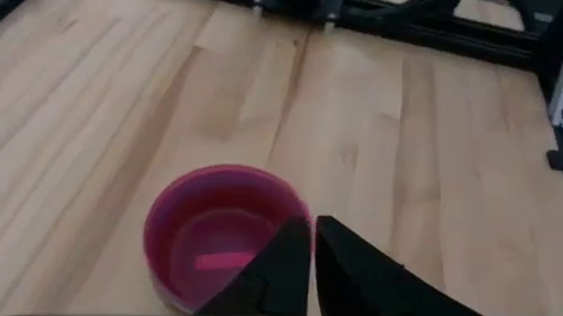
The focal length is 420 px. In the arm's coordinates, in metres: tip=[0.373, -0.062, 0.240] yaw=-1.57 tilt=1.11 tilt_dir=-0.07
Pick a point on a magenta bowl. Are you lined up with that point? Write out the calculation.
Magenta bowl: pixel (219, 236)
Spot straight below the gripper: below the image
Error right in the image ≈ -0.032 m
Error up in the image ≈ 0.129 m
Image right, in the arm's axes = (cos(yaw), sin(yaw)) = (cos(-1.57), sin(-1.57)) = (0.001, -1.000)
Image up, in the arm's axes = (-sin(yaw), cos(yaw)) = (1.000, 0.001)
Move = error right · image right + error up · image up = -0.032 · (0.001, -1.000) + 0.129 · (1.000, 0.001) = (0.129, 0.032) m
New position = tip + move = (0.373, -0.062) + (0.129, 0.032) = (0.502, -0.030) m
Length of the move = √(0.129² + 0.032²) = 0.133 m
Lined up (within 0.02 m)? 0.133 ≥ 0.02, so no
